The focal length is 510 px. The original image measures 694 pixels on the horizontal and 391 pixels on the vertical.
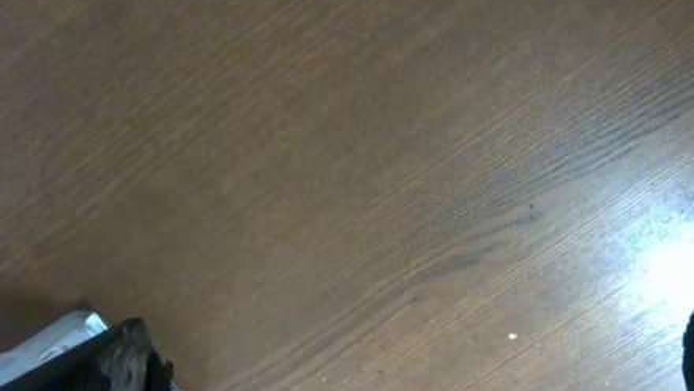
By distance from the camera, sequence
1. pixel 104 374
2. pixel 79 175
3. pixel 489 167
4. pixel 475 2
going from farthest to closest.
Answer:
pixel 79 175
pixel 489 167
pixel 475 2
pixel 104 374

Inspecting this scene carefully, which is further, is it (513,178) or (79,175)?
(79,175)

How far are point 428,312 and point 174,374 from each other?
0.18m

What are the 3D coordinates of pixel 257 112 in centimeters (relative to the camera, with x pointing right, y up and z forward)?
(-5.5, 5.2, 32.4)

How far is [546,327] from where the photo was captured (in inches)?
13.45

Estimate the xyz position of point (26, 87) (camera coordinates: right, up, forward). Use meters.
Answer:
(-0.197, 0.067, 0.332)

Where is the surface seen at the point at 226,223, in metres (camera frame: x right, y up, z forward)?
(-0.076, -0.017, 0.342)

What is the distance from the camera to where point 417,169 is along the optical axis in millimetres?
324

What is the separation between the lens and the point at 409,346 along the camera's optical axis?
351 millimetres

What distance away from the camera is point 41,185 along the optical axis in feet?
1.13

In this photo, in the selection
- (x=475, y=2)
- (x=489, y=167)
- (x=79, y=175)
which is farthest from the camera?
(x=79, y=175)

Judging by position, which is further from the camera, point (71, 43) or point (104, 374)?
point (71, 43)

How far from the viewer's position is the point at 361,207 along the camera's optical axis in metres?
0.33

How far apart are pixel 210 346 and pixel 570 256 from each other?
24.8 centimetres

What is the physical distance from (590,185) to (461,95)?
10.3 centimetres

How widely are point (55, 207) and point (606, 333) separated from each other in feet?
1.23

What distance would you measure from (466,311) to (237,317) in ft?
0.50

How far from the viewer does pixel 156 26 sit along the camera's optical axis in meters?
0.32

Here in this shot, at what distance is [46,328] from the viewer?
1.204 ft

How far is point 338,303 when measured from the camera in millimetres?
348

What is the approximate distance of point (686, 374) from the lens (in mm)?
88

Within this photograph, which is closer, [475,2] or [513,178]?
[475,2]

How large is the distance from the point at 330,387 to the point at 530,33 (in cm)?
26.9
